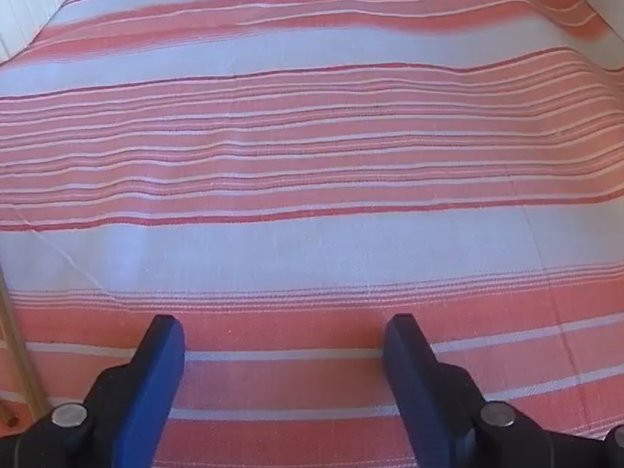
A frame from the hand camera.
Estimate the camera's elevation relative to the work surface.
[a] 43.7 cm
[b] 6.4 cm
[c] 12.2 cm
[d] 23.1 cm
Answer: [c]
